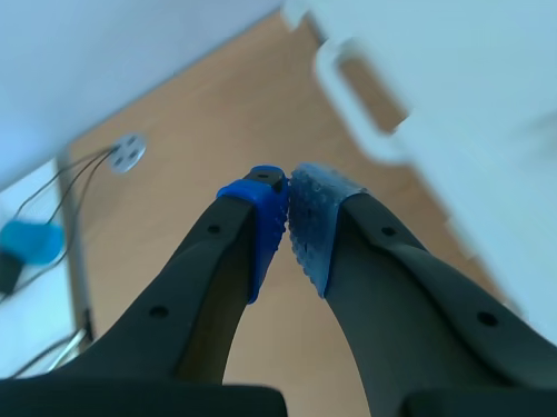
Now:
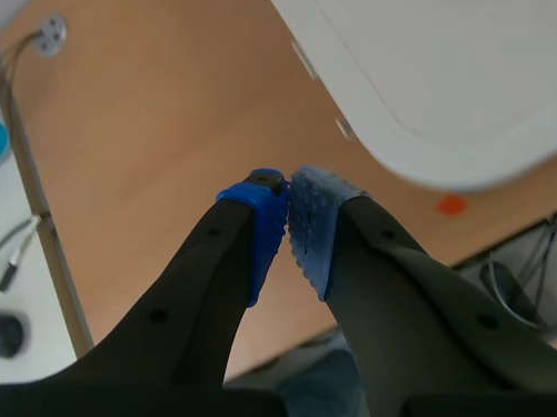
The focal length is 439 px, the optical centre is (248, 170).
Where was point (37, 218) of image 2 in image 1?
[80, 333]
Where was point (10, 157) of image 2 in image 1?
[61, 264]
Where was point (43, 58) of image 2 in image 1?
[114, 174]
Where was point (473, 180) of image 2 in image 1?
out of view
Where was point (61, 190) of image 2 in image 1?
[111, 308]
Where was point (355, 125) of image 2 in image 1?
[529, 311]
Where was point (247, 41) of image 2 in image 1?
hidden
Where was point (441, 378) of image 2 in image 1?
on the gripper
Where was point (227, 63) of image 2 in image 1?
hidden
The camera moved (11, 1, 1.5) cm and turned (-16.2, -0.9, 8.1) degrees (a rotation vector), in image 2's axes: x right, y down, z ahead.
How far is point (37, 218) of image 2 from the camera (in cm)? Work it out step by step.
In image 1: (80, 333)
Lens distortion: small
Corrected for the turn = (80, 333) rotated by (16.2, 0.9, -8.1) degrees = (113, 221)
Disparity in x = 113 − 37 = 76 px
Pixels from centre = 113 − 248 = -135 px
Depth = (focal length × move right − pixels from centre × move ahead) / disparity = (439 × 11 − (-135) × 1.5) / 76 = (4829 − (-202.5)) / 76 = 5031.5 / 76 = 66.2 cm
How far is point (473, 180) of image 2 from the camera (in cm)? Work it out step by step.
In image 1: out of view, so can't triangulate
Depth ≈ 21.1 cm
